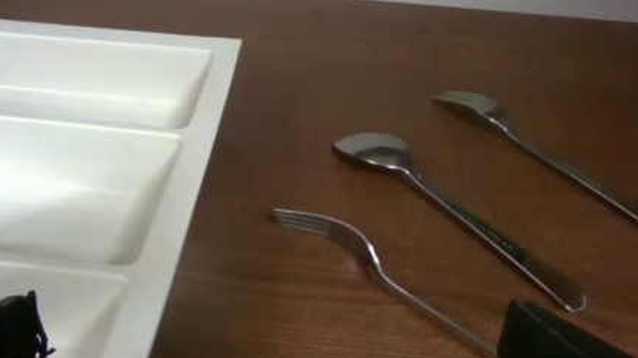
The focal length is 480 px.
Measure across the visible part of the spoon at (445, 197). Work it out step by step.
Actual size ≈ 17.8 cm
Edges: (352, 135), (584, 291)
Size in the image = √((584 − 352)² + (291 − 135)²) = 280 px
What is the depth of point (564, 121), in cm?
40.9
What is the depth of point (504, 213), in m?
0.324
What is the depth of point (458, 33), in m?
0.530
